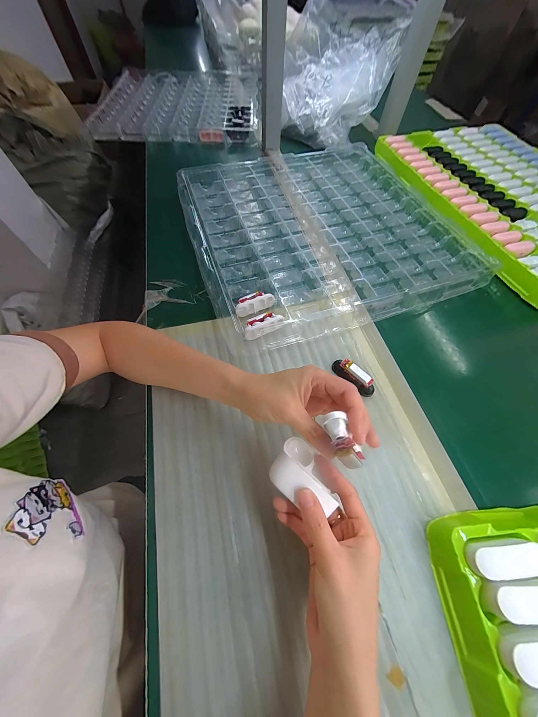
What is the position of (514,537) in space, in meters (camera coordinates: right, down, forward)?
(0.226, 0.165, 0.223)

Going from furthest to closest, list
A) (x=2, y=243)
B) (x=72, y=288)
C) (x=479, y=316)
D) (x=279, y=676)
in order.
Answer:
1. (x=72, y=288)
2. (x=2, y=243)
3. (x=479, y=316)
4. (x=279, y=676)

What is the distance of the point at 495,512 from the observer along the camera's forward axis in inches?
10.02

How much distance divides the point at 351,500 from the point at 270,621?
0.408 feet

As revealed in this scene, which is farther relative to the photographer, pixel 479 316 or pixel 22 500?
pixel 479 316

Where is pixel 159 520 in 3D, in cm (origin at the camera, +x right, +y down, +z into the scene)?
(-11.1, 16.5, 24.7)

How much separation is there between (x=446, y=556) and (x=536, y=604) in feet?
0.197

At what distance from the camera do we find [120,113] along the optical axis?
2.222ft

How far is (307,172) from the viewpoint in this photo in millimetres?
568

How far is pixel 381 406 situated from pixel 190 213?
469 millimetres

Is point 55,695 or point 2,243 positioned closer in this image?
point 55,695

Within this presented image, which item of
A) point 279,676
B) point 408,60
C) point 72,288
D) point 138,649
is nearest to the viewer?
point 279,676

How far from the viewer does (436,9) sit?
512mm

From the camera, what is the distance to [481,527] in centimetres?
22.7

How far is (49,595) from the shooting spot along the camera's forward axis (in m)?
0.175

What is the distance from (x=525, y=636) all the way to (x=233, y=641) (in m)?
0.226

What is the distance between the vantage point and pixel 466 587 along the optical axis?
0.208 m

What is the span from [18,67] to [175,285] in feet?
5.370

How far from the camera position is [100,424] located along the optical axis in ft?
3.518

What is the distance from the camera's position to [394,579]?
0.228m

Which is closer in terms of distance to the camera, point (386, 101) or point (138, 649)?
point (138, 649)

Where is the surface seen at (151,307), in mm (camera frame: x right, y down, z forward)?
(-185, -80, 380)

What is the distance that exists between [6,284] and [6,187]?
33.5 cm
